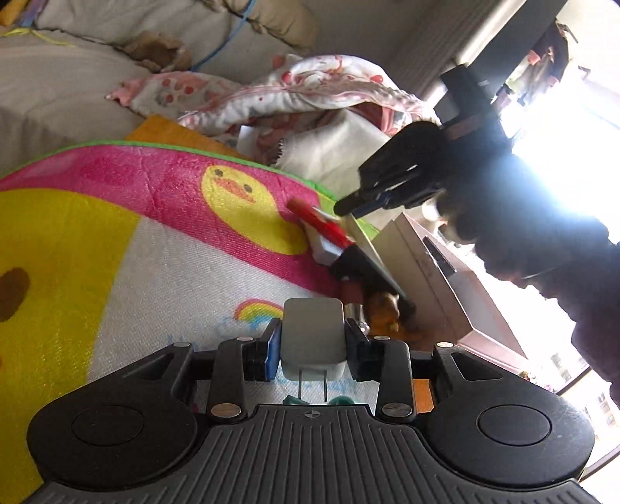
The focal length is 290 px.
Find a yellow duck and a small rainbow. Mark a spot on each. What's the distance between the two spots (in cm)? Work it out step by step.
Yellow duck: pixel (248, 209), depth ≈ 25.8 cm
Small rainbow: pixel (260, 310), depth ≈ 17.5 cm
Offset in the image plane ≈ 8.0 cm
Depth offset = 25.8 - 17.5 = 8.3 cm
Total distance = sqrt(offset in the image plane^2 + depth offset^2) = sqrt(8.0^2 + 8.3^2) = 11.5 cm
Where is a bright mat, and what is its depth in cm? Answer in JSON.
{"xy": [147, 271], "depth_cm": 13.7}
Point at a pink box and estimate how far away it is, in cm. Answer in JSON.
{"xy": [446, 295], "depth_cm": 24.4}
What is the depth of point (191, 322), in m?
0.135
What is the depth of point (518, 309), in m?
1.869
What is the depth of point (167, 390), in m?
0.062
